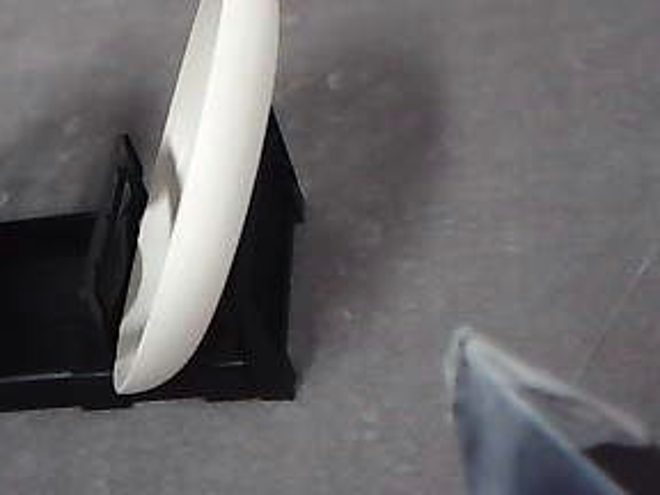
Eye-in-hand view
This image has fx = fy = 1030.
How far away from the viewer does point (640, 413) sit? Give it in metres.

Its depth is about 0.437 metres.

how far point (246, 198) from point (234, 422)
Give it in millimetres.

About 142 millimetres apart.

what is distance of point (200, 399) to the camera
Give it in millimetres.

Somewhere near 481 millimetres.

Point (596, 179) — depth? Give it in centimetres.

The depth is 51.8 centimetres.

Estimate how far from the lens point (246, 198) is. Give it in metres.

I'd estimate 0.367 metres.

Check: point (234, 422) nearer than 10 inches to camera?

nope

